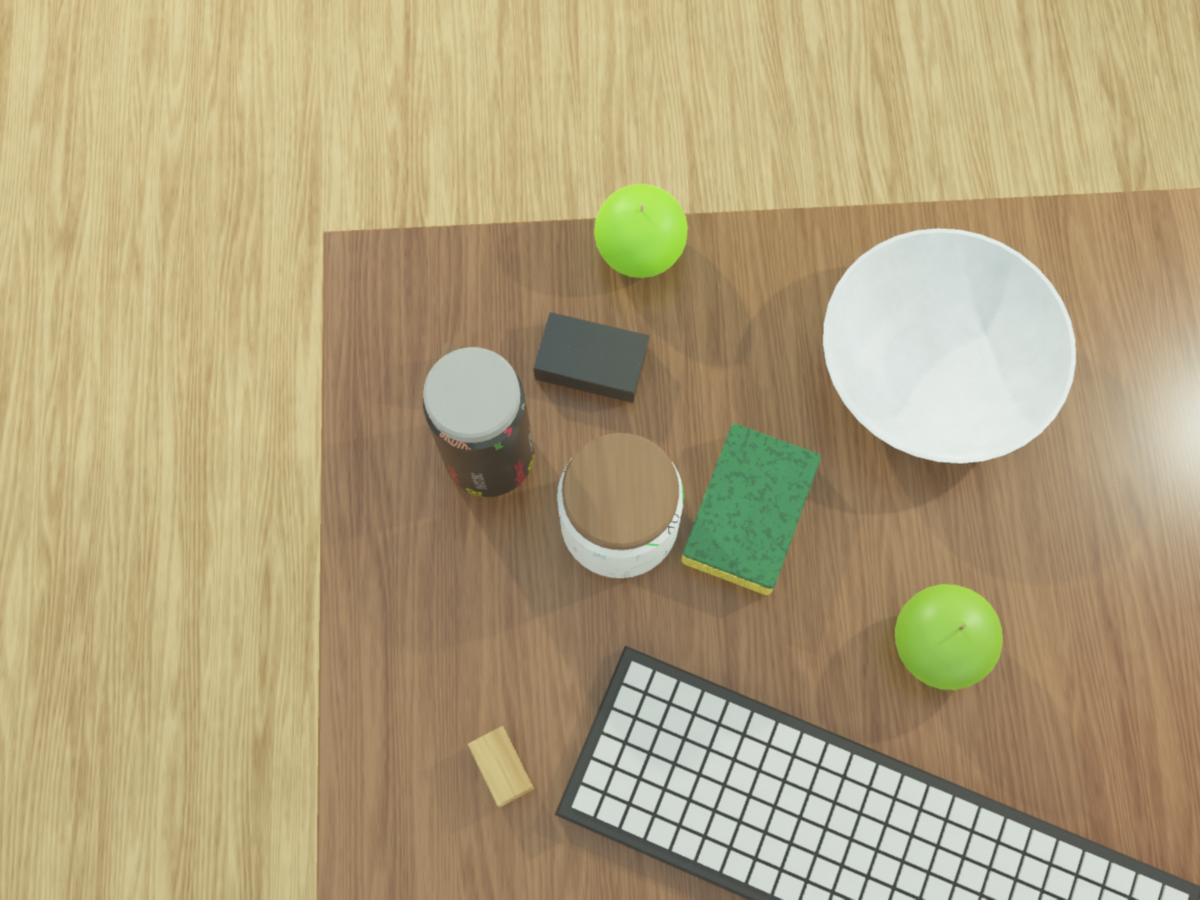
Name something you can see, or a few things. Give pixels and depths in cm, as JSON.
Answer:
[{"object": "sponge", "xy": [751, 509], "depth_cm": 99.4}, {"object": "block", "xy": [591, 357], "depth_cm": 103.5}]

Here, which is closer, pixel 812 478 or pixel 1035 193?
pixel 812 478

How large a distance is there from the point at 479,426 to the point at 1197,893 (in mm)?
590

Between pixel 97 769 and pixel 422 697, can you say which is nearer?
pixel 422 697

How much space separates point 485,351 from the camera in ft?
2.972

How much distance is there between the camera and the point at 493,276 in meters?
1.084

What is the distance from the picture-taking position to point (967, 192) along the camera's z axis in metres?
1.900

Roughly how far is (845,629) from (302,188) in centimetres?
120.6

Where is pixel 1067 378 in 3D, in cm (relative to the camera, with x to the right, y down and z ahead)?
(34.8, -5.3, 99.8)

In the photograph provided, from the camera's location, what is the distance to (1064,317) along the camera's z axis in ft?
3.318

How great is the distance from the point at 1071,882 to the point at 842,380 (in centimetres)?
39.1

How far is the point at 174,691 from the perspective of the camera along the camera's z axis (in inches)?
66.88

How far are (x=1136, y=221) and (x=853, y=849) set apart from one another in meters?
0.557

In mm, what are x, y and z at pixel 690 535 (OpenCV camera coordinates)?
(67, 63, 988)

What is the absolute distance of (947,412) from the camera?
1.043 m

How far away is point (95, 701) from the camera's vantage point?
1.696 metres

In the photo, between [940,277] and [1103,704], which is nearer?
[1103,704]

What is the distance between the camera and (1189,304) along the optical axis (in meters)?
1.073
